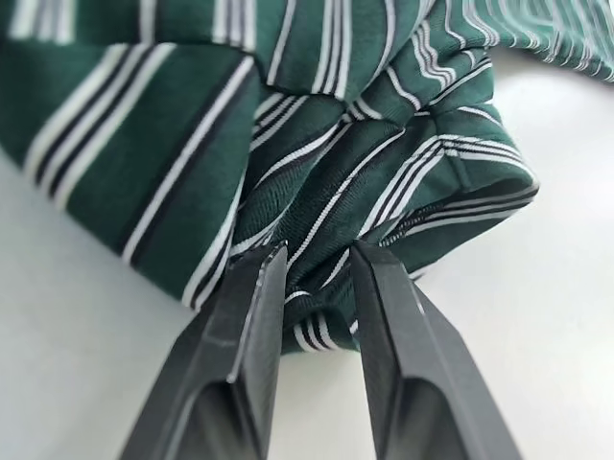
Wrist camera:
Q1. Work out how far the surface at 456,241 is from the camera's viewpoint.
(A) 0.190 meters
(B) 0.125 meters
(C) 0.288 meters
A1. B

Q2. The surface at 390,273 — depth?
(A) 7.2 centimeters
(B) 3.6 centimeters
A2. A

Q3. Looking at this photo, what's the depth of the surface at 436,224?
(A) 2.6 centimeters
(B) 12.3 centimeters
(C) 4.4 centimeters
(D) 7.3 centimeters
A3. B

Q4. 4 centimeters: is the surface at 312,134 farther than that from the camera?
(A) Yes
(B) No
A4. A

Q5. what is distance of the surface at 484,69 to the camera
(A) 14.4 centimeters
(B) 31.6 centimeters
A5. A

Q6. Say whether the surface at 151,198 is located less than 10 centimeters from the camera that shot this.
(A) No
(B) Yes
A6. B

